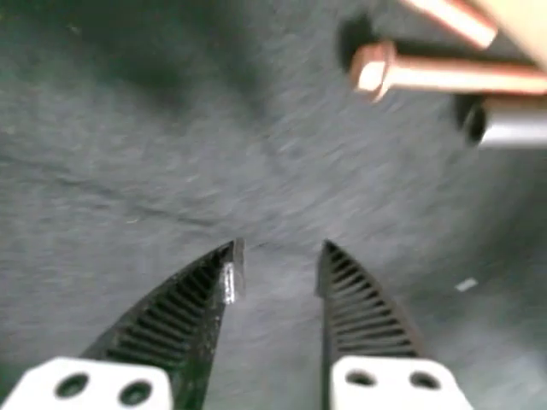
Which of the point at (498, 66) and the point at (37, 213) is at the front, depth-wise? Tell me briefly. Answer: The closer one is the point at (498, 66).
Is it more than 29 centimeters from the camera to the bolt at (444, 75)? True or false? Answer: False
Can you tell how far the point at (64, 261) is from the camera? Tell me briefly. Answer: About 17.3 centimeters from the camera.
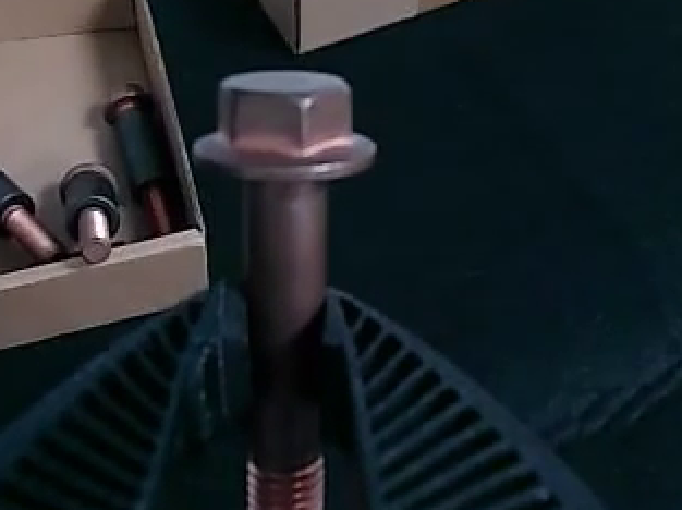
Which of the copper-coloured hex-head metal bolt at (284, 131) and the point at (62, 349) is at the front, depth-wise? Tell me briefly. Answer: The closer one is the copper-coloured hex-head metal bolt at (284, 131).
Is it more than 20 centimeters from the camera to the point at (500, 18)? True or false? Answer: True
Can you tell how far the point at (630, 258) is from the camera? Tell me briefly. Answer: About 36.4 centimeters from the camera.
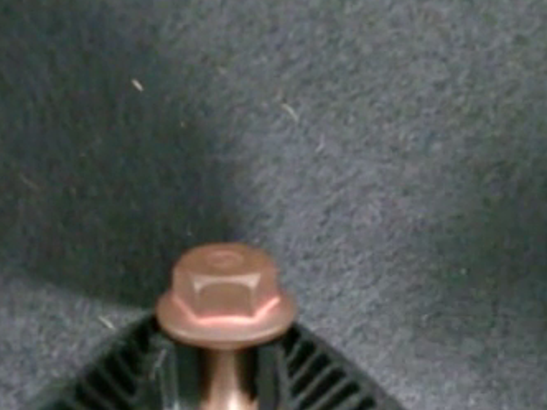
Which of the point at (89, 379) and the point at (521, 246) is at the front, depth-wise? Tell me briefly. Answer: The closer one is the point at (89, 379).
Is it more than 20 centimeters from the camera to the point at (172, 5)? True or false? Answer: False
Can you tell how far the bolt at (229, 303) is from the camera? Tell me briefly. Answer: About 10.7 centimeters from the camera.
